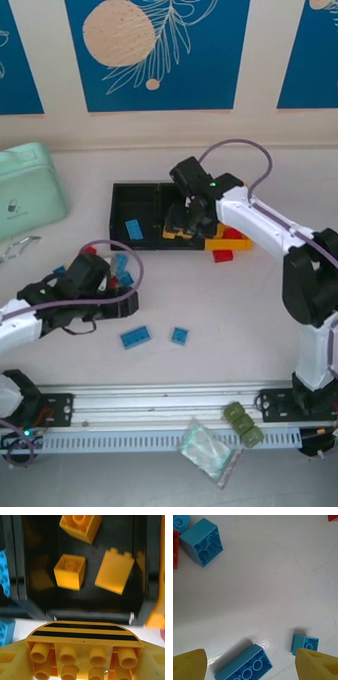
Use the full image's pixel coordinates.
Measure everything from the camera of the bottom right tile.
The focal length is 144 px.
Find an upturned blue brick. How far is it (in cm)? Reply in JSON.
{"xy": [242, 668], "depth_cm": 16.5}
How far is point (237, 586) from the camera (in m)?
0.18
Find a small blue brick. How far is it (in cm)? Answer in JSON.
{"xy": [305, 643], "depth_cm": 20.9}
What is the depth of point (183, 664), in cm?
7.1
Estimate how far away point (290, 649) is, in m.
0.22
